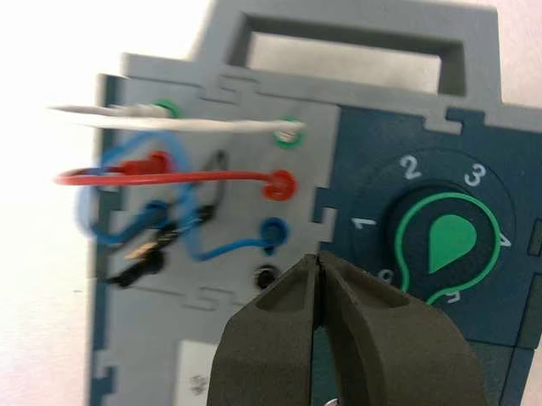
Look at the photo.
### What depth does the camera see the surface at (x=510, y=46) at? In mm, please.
Approx. 224 mm.

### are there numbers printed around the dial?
yes, there are

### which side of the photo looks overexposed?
the left side, especially the upper left

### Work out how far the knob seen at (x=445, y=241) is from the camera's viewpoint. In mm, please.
Approx. 142 mm.

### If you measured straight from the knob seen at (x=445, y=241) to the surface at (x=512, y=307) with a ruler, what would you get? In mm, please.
Approx. 59 mm.

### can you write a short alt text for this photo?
gripper over a toy panel with colorful wires and a dial

